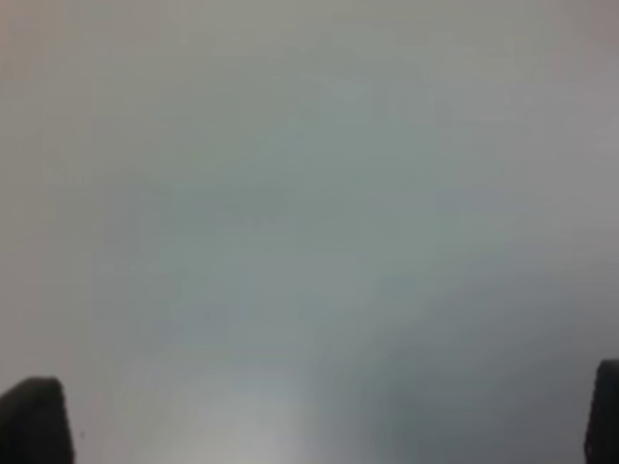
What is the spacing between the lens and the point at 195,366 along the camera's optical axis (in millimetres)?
314

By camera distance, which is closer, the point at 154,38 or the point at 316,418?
the point at 316,418

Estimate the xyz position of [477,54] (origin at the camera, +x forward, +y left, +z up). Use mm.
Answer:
(349, -89, 94)

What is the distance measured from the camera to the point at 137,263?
332 mm

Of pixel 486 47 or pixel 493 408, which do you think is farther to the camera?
pixel 486 47

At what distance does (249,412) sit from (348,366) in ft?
0.167

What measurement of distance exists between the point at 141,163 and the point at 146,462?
150 millimetres

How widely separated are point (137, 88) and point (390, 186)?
0.150 m

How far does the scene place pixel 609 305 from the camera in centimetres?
30.7

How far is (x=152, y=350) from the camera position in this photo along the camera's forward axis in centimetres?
31.8

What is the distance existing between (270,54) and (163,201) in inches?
3.94

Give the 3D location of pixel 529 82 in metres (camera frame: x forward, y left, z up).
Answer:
(0.343, -0.113, 0.077)

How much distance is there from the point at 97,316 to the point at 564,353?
8.79 inches

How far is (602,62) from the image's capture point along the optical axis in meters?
0.342

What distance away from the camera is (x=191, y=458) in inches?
11.87

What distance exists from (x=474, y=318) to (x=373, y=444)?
75mm

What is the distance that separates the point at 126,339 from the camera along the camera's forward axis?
32.0 centimetres

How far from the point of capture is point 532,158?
331mm

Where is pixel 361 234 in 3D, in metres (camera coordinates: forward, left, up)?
(0.327, -0.026, -0.001)

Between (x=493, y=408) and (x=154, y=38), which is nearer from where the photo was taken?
(x=493, y=408)

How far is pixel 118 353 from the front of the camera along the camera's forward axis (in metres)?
0.319
